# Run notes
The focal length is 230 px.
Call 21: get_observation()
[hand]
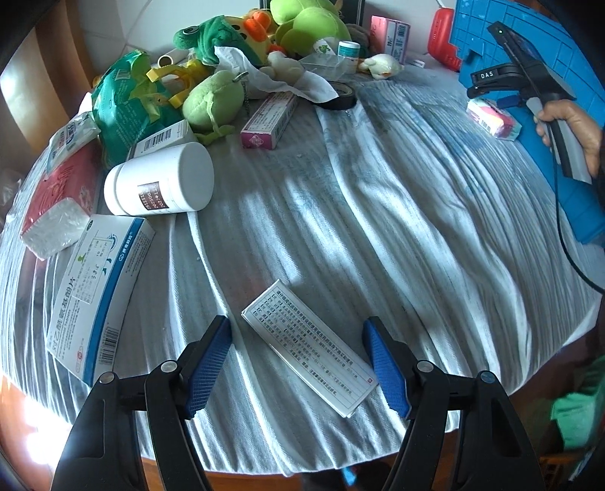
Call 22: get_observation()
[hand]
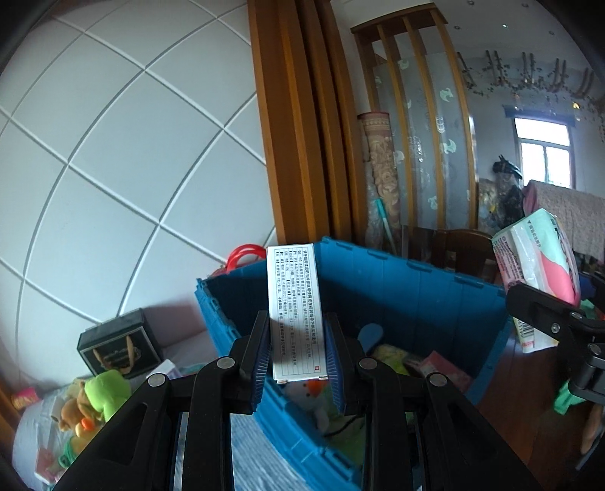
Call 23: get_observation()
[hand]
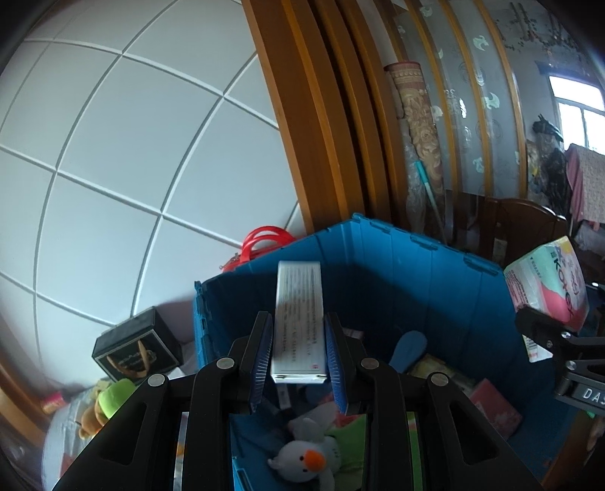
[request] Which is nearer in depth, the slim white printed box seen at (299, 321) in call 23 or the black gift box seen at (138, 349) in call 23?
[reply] slim white printed box
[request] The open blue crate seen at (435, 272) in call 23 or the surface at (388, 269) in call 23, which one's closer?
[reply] open blue crate seen at (435, 272) in call 23
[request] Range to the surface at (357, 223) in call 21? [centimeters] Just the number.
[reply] 15.1
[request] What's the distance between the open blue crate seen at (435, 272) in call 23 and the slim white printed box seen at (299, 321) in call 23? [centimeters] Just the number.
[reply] 33.9
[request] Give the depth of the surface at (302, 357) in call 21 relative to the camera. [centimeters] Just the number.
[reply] 9.8
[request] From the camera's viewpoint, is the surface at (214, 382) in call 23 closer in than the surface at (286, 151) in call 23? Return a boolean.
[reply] true
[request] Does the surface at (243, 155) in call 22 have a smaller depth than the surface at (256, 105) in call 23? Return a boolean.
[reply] false
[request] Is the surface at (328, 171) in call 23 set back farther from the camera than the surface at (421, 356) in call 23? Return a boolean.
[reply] true
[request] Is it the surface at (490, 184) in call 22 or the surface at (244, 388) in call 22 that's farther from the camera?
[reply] surface at (490, 184) in call 22
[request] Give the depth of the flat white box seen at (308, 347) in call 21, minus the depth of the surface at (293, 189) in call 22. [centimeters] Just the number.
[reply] -78.0
